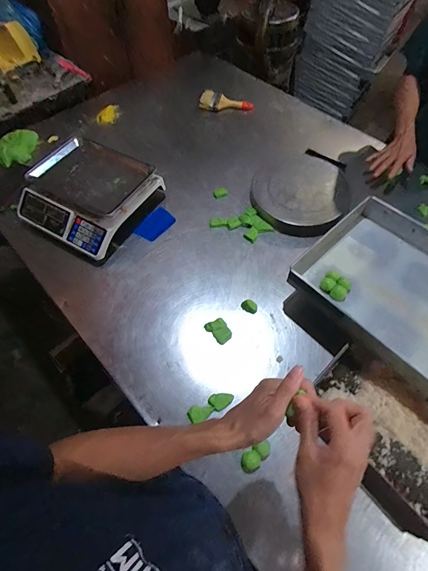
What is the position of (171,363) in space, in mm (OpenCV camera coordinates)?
(-104, 190, 758)

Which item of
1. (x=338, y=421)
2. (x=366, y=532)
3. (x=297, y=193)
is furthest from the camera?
(x=297, y=193)

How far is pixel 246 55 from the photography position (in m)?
1.473

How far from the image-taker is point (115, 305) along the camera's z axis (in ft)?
2.813

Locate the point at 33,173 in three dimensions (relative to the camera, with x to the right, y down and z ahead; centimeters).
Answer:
(-52.1, -32.2, 89.2)

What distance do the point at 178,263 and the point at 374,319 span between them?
1.737ft

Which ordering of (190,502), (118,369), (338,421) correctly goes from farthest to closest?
1. (118,369)
2. (190,502)
3. (338,421)

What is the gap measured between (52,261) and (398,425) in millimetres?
1012

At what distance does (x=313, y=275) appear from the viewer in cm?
78.9

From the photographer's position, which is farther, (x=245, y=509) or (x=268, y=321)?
(x=268, y=321)

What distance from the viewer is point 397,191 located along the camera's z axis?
1022mm

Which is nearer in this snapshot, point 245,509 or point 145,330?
point 245,509

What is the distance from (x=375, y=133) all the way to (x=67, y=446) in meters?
2.495

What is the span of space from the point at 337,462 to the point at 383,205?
0.698 meters

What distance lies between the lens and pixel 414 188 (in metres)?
1.005

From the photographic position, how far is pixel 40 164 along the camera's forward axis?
924mm

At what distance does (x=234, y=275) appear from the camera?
87.0 centimetres

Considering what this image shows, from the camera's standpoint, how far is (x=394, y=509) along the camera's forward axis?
0.600 meters

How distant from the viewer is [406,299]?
753 millimetres

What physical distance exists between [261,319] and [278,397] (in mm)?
422

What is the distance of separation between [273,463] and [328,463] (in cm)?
36.4

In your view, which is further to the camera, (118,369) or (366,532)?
(118,369)

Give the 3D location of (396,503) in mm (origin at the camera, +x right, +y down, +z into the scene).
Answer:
(356, 425, 604)
